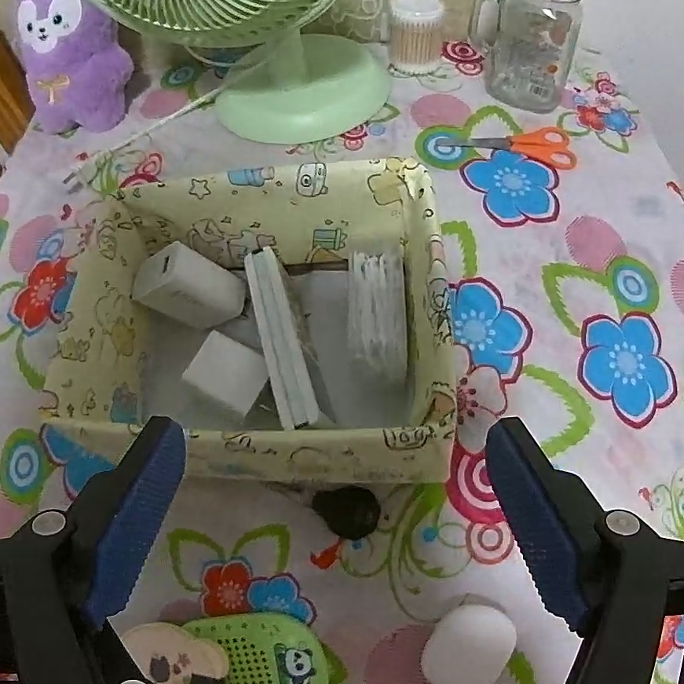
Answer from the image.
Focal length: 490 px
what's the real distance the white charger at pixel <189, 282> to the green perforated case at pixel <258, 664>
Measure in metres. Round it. 0.23 metres
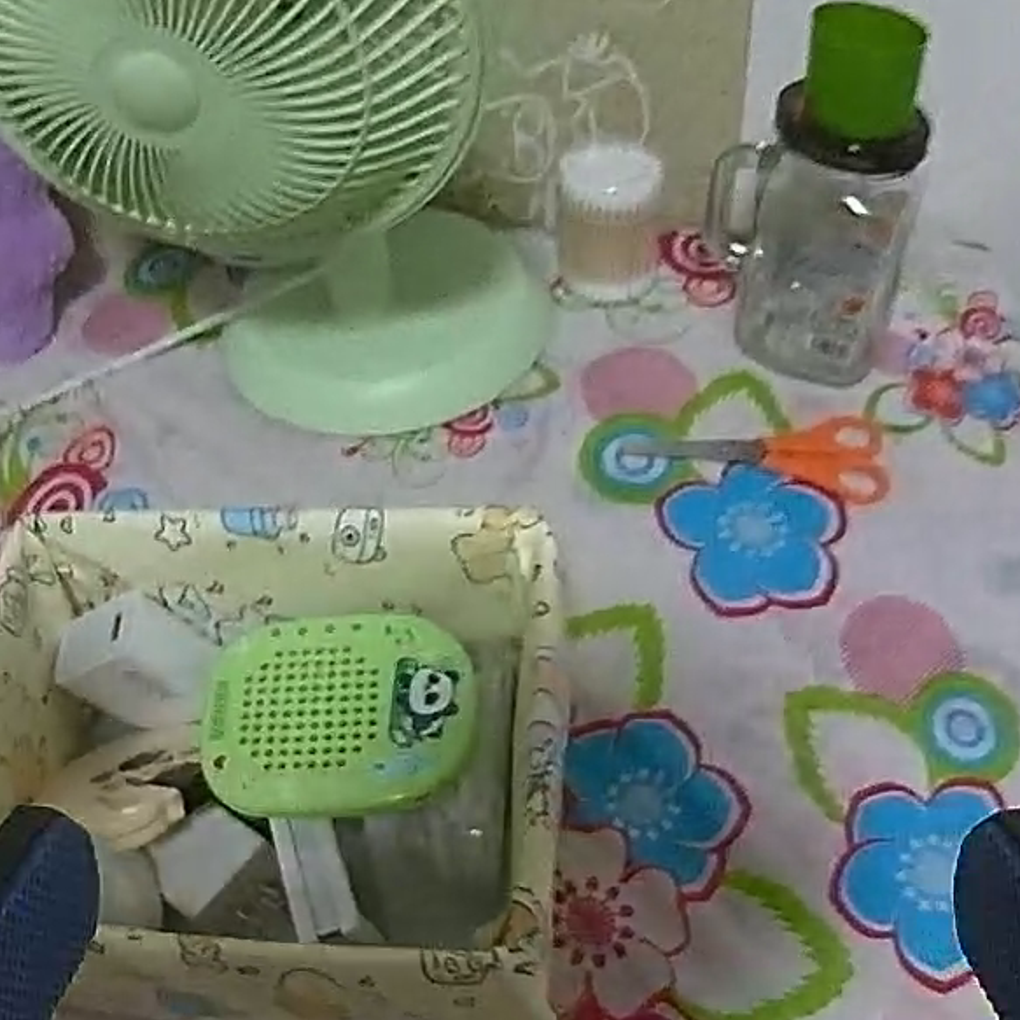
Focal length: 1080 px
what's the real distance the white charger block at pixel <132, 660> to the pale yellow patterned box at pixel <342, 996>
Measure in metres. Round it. 0.14 metres
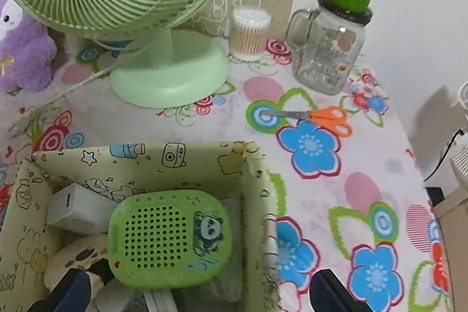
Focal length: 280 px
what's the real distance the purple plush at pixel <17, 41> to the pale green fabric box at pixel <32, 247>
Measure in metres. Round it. 0.31 metres
